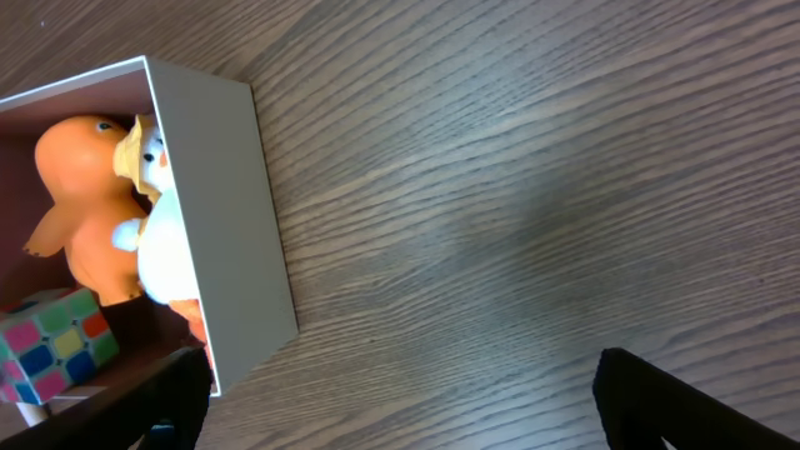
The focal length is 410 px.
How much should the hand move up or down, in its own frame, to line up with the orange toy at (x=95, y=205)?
Down by 0.034 m
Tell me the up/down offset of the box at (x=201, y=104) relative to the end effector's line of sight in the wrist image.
Up by 0.036 m
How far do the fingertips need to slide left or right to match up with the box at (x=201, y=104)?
Left by 0.118 m
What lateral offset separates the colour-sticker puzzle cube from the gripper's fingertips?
Left by 0.235 m
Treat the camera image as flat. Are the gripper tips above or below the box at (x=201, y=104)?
Below
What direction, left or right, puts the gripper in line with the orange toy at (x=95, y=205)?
Left
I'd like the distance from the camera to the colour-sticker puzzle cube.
Around 0.277 m
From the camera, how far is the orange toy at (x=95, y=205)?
Around 0.280 m
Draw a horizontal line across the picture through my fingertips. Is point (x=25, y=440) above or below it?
Below
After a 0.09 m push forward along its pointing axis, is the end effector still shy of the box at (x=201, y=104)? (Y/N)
Y
